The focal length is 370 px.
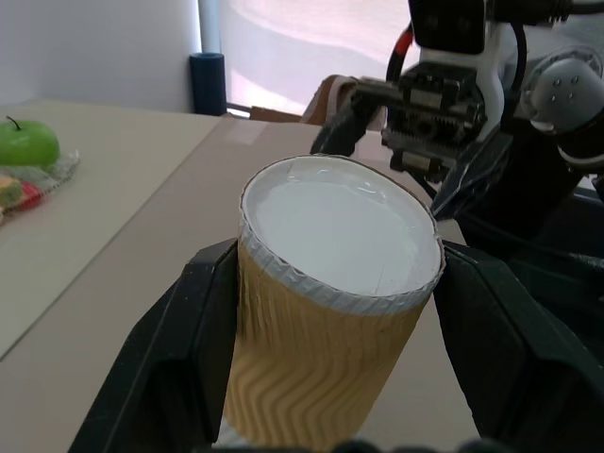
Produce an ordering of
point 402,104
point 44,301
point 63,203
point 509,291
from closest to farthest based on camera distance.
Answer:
point 509,291 < point 402,104 < point 44,301 < point 63,203

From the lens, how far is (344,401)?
91mm

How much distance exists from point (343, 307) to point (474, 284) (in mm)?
28

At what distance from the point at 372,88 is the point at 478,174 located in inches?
3.70

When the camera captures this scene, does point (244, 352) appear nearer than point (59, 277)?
Yes

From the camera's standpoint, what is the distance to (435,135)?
0.213 metres

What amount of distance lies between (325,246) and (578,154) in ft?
1.037

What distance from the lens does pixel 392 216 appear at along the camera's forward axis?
0.333 ft

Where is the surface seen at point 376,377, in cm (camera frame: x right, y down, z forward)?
(1.8, 3.7, 9.1)

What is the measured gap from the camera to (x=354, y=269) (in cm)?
8.2

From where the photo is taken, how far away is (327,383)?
0.282 feet

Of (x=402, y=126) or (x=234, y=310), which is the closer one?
(x=234, y=310)

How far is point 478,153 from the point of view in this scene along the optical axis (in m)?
0.177

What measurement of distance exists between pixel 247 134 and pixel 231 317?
2.077 feet

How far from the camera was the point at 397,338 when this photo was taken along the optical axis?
0.280 feet

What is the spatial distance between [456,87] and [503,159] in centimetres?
4.7

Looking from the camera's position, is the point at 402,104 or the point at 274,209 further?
the point at 402,104

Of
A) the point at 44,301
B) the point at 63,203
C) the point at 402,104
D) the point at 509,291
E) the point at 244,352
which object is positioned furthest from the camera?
the point at 63,203

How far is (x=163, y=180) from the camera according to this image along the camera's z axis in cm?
51.7

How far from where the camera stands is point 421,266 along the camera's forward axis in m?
0.085

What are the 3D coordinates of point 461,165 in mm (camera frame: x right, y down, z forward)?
(72, -29, 168)

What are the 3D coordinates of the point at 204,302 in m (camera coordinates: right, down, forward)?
(-0.018, 0.014, 0.069)
